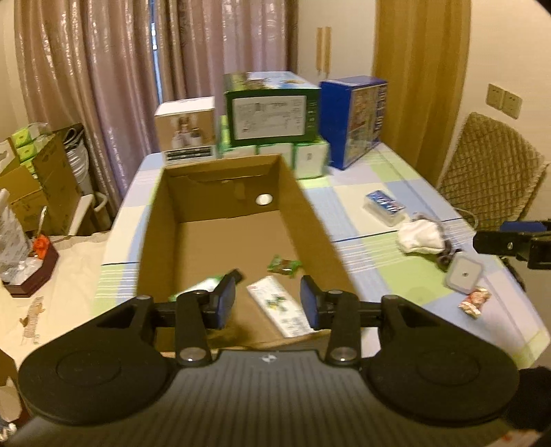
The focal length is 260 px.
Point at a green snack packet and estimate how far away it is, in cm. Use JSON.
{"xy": [284, 266], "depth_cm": 39.9}
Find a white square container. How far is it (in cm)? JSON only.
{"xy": [465, 275], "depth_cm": 33.5}
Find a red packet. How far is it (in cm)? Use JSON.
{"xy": [475, 303], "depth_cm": 31.0}
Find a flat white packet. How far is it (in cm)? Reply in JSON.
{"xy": [279, 306], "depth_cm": 32.6}
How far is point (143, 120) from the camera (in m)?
1.359
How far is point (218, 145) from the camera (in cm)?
57.5
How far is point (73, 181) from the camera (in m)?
1.088
